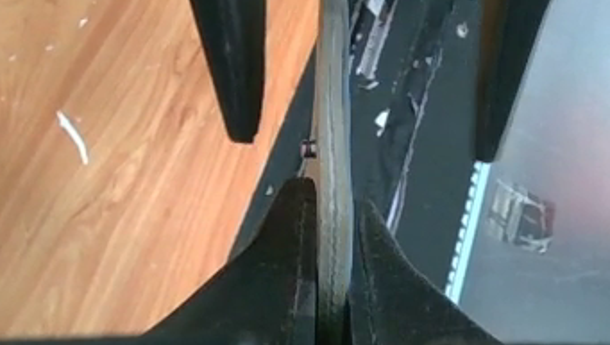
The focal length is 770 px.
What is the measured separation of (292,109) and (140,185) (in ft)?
0.37

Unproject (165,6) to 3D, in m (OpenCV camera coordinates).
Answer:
(-0.088, -0.105, 0.487)

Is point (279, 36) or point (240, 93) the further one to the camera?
point (279, 36)

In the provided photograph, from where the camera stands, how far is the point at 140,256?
0.44 m

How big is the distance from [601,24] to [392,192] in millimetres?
278

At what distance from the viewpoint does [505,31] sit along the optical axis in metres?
0.13

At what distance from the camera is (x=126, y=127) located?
1.500 ft

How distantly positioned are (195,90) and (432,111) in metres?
0.17

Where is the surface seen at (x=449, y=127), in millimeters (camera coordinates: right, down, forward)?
(105, -33, 553)

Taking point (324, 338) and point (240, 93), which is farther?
point (240, 93)

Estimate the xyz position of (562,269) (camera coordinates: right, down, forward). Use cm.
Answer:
(19.0, 7.1, 56.6)

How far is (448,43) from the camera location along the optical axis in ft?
1.88

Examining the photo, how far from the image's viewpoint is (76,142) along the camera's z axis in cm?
44.3

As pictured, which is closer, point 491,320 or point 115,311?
point 115,311

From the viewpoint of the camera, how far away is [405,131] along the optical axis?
537 mm

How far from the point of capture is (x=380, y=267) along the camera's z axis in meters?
0.10

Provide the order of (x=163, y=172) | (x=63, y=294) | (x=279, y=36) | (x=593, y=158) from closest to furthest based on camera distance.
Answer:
1. (x=63, y=294)
2. (x=163, y=172)
3. (x=279, y=36)
4. (x=593, y=158)

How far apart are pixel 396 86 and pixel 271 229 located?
433mm

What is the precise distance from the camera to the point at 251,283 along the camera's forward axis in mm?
99

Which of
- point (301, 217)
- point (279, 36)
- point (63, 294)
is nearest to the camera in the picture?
point (301, 217)

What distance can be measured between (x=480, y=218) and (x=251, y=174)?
17.2cm

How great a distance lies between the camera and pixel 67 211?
1.420 feet

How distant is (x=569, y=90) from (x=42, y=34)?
0.40 m
